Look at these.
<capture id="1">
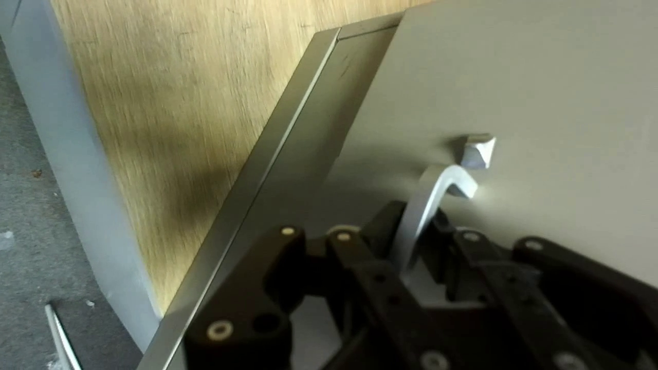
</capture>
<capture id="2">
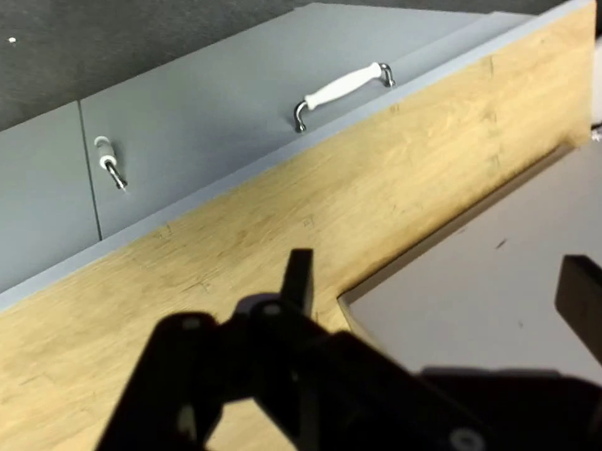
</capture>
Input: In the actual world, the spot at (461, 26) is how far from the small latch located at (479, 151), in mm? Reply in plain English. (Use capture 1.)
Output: Straight-line distance, the spot at (461, 26) to the small latch located at (479, 151): 102 millimetres.
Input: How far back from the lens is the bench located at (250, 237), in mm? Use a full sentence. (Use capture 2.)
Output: The camera is separated from the bench located at (250, 237) by 449 millimetres.
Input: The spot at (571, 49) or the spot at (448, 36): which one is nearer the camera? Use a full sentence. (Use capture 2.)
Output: When the spot at (571, 49) and the spot at (448, 36) are compared by distance to the camera, the closer is the spot at (571, 49).
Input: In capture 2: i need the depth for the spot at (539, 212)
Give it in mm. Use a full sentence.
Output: The picture puts the spot at (539, 212) at a depth of 483 millimetres.
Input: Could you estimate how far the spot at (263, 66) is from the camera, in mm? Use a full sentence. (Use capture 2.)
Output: The estimated depth of the spot at (263, 66) from the camera is 781 millimetres.
